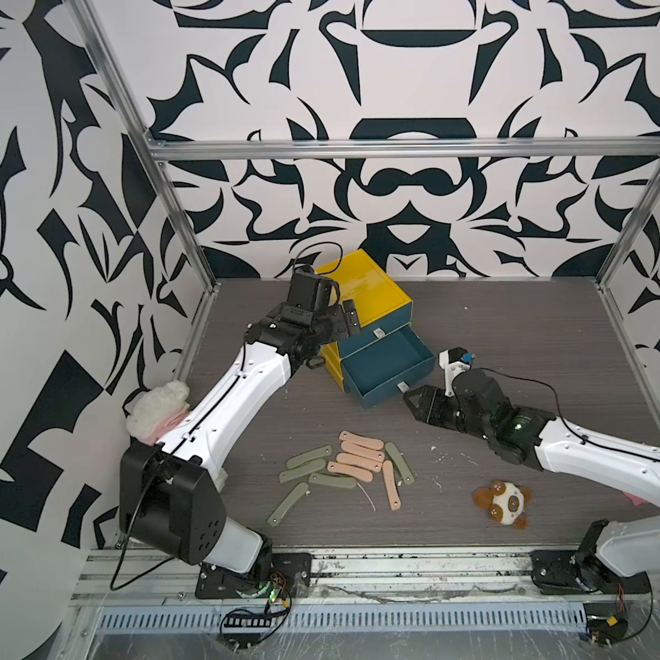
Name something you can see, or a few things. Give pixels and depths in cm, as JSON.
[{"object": "pink folding knife upright", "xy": [393, 494], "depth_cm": 84.4}, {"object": "pink folding knife top", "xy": [359, 438], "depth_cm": 91.5}, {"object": "brown white plush toy", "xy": [506, 502], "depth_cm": 80.8}, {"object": "olive folding knife", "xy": [297, 459], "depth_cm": 88.5}, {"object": "olive folding knife lowest", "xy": [292, 497], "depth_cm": 84.0}, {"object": "olive folding knife", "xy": [318, 465], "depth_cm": 87.7}]
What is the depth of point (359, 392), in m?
0.843
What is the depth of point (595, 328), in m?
1.138
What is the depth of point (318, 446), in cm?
90.4
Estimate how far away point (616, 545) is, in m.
0.610
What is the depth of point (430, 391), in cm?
72.5
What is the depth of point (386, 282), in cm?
92.0
